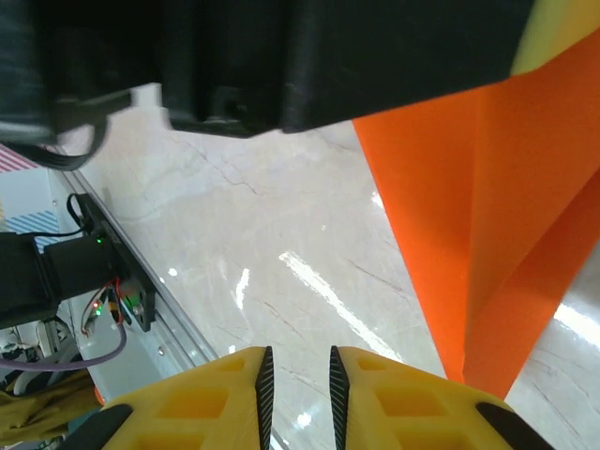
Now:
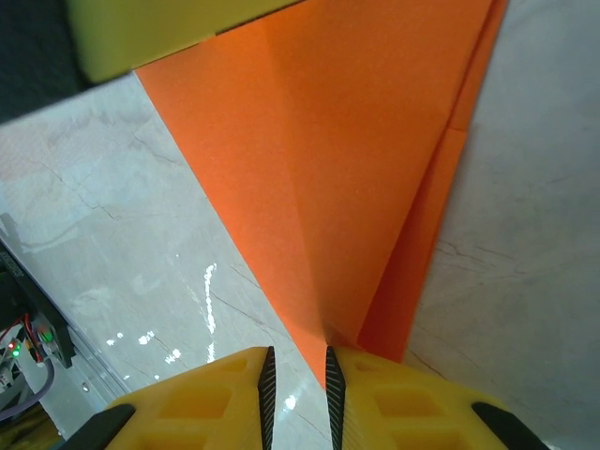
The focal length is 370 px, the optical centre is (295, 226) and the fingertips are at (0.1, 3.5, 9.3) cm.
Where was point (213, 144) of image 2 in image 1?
[398, 136]
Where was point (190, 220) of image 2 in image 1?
[348, 199]
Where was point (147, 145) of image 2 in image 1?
[321, 133]
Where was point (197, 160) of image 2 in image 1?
[373, 148]
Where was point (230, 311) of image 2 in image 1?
[367, 279]
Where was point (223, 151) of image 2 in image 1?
[408, 142]
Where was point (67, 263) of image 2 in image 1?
[180, 233]
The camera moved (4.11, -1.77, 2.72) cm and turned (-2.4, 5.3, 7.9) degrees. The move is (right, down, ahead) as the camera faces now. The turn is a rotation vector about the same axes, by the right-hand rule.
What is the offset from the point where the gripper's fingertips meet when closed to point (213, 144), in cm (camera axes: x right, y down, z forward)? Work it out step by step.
Match in image 1: (398, 136)
Lens distortion: small
With the camera's turn undone = (398, 136) rotated by (2.4, -5.3, -7.9) degrees = (349, 110)
Parallax in x = 349 - 213 = 136 px
Pixels from centre = 349 - 295 = 54 px
Depth = (focal length × move right - pixels from centre × move ahead) / parallax = (370 × 4.11 - 54 × 2.72) / 136 = (1520.7 - 146.88) / 136 = 1373.82 / 136 = 10.1 cm
Right of the camera = (x - centre x) × depth / focal length = (213 - 295) × 10.1 / 370 = -2.2 cm
Down from the camera = (y - centre y) × depth / focal length = (144 - 226) × 10.1 / 370 = -2.2 cm
Offset = (right, down, depth) - fingertips = (-2.2, -2.2, 10.1) - (0.1, 3.5, 9.3) = (-2.3, -5.7, 0.8) cm
Would the fingertips close on that exact spot? no
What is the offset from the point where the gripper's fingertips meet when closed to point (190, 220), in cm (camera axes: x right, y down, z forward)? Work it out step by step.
Match in image 1: (348, 199)
Lens distortion: small
With the camera's turn undone = (348, 199) rotated by (2.4, -5.3, -7.9) degrees = (308, 179)
Parallax in x = 308 - 190 = 118 px
Pixels from centre = 308 - 295 = 13 px
Depth = (focal length × move right - pixels from centre × move ahead) / parallax = (370 × 4.11 - 13 × 2.72) / 118 = (1520.7 - 35.36) / 118 = 1485.34 / 118 = 12.6 cm
Right of the camera = (x - centre x) × depth / focal length = (190 - 295) × 12.6 / 370 = -3.6 cm
Down from the camera = (y - centre y) × depth / focal length = (220 - 226) × 12.6 / 370 = -0.2 cm
Offset = (right, down, depth) - fingertips = (-3.6, -0.2, 12.6) - (0.1, 3.5, 9.3) = (-3.7, -3.7, 3.3) cm
Would the fingertips close on that exact spot? no
